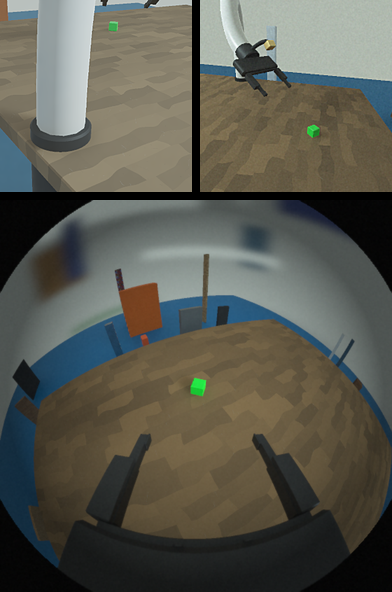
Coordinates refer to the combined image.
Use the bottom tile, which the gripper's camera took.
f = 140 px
Q: from the fingertips, is the block under 10 cm away
(Y/N)
A: N
